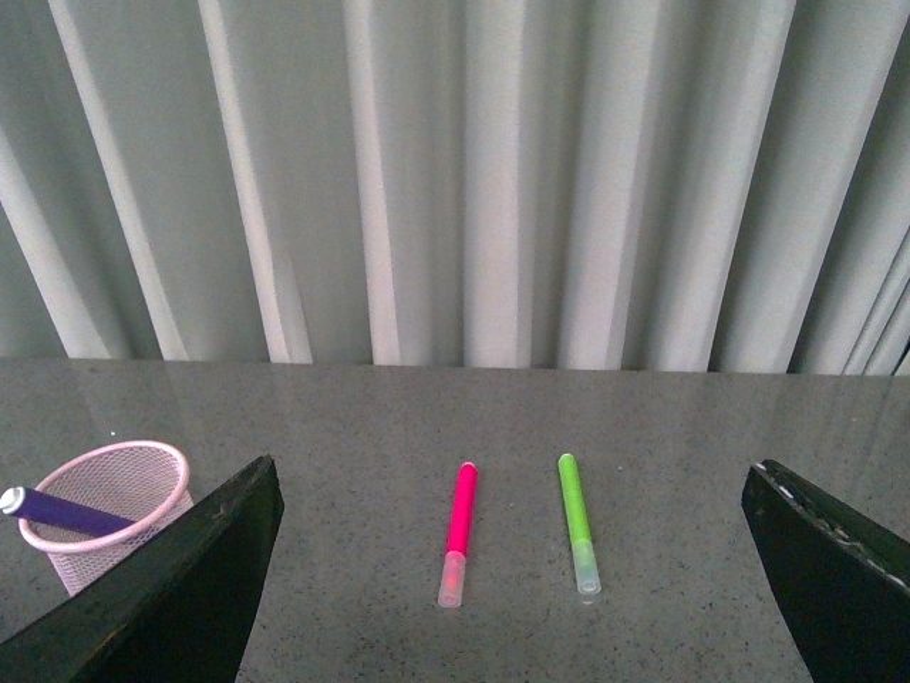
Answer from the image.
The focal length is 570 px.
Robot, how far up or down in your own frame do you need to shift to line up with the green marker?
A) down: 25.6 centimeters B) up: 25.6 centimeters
A
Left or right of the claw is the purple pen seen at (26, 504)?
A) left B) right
A
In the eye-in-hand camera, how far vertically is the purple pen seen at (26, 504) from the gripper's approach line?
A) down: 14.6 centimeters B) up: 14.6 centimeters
A
